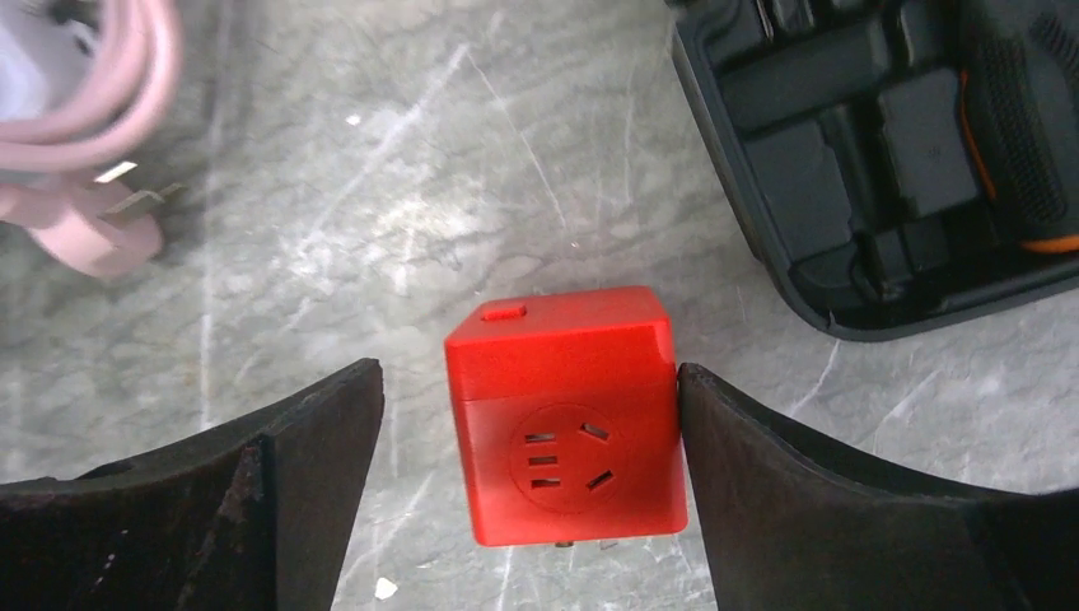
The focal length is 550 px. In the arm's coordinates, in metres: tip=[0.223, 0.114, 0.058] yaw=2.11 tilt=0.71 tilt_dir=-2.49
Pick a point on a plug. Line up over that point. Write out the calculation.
Plug: pixel (560, 359)
Spot straight below the gripper: (528, 372)
Gap right in the picture ~ 0.009 m
Gap up in the picture ~ 0.006 m
Picture right, in the arm's axes = (cos(yaw), sin(yaw)) = (cos(2.11), sin(2.11)) = (-0.513, 0.858)
Picture up, in the arm's axes = (-sin(yaw), cos(yaw)) = (-0.858, -0.513)
Move = gap right * picture right + gap up * picture up = 0.009 * (-0.513, 0.858) + 0.006 * (-0.858, -0.513) = (-0.010, 0.005) m
New position = tip + move = (0.223, 0.114) + (-0.010, 0.005) = (0.213, 0.119) m
Length of the move = sqrt((-0.010)**2 + 0.005**2) = 0.011 m
Lined up before the move (within 0.02 m)? 0.011 < 0.02, so yes
